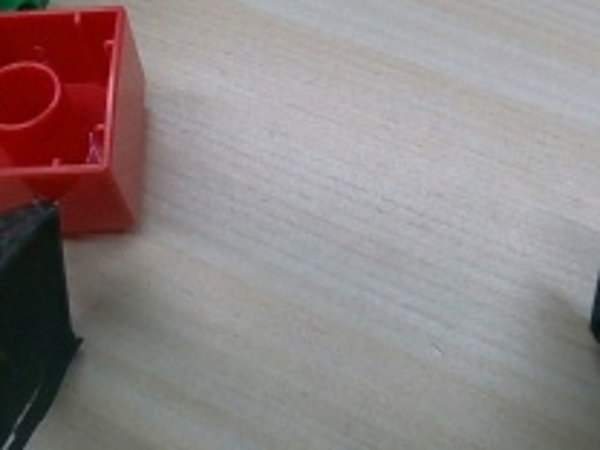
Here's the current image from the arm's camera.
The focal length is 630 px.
Let me know the depth of point (252, 411).
Options: 9.7cm | 6.2cm
Answer: 9.7cm
I'd like to know the distance between point (249, 442) and point (217, 137).
Options: 5.5cm | 10.2cm
Answer: 5.5cm
What's the z-distance of point (419, 327) from the camera?
Options: 7.0cm | 10.4cm
Answer: 10.4cm
